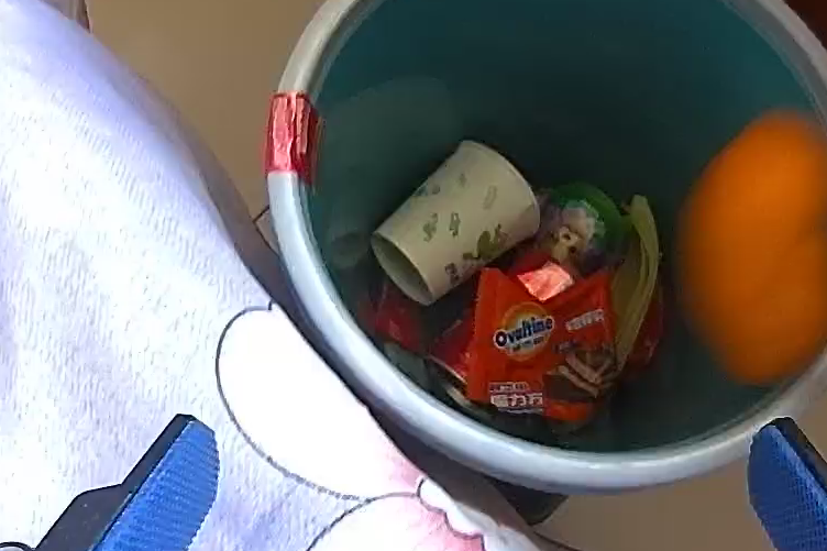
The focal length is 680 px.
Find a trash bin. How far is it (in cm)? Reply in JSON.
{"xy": [572, 77], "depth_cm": 35.6}
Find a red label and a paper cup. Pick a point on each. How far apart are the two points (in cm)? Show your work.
Red label: at (293, 139), depth ≈ 22.0 cm
Paper cup: at (458, 221), depth ≈ 37.6 cm
Gap across the image ≈ 5.6 cm
Depth gap = 37.6 - 22.0 = 15.6 cm
Straight-line distance = √(gap across the image² + depth gap²) = √(5.6² + 15.6²) = 16.6 cm
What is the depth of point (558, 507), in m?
0.582
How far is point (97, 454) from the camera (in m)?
0.129
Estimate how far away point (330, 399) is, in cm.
15.1
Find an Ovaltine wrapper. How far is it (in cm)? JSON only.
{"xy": [543, 342], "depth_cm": 35.5}
